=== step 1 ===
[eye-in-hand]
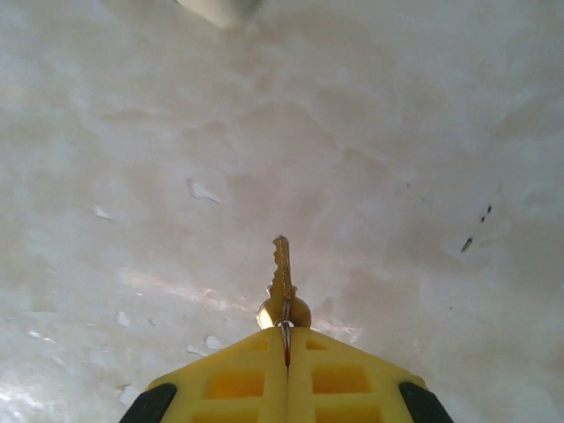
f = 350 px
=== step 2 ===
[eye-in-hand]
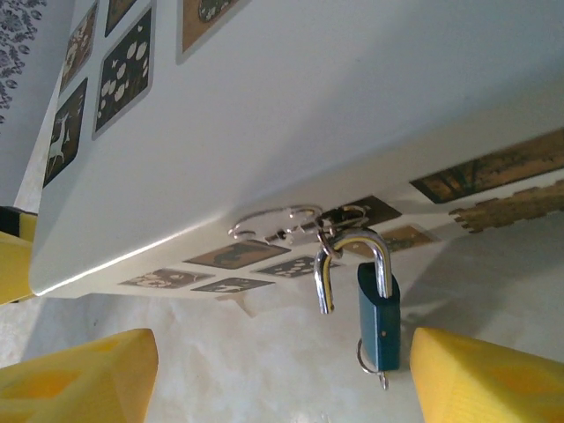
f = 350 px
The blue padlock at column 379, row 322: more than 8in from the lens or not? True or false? False
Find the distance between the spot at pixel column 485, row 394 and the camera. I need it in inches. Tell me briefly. Close to 2.5in.
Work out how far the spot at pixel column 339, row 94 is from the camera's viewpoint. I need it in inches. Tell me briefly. 2.4in.
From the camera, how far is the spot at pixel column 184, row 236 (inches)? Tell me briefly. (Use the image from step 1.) Somewhere near 6.3in.
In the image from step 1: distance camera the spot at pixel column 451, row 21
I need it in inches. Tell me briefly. About 5.0in.
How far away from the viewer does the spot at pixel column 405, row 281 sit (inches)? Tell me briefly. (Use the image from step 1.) 5.7in.
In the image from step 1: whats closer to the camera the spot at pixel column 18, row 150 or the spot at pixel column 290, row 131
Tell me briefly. Going with the spot at pixel column 290, row 131.
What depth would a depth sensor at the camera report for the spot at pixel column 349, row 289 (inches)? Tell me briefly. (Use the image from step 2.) It's 5.5in away.
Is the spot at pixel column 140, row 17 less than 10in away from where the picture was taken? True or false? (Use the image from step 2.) True
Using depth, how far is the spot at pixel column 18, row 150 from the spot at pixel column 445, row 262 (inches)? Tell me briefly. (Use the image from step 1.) Roughly 8.0in.
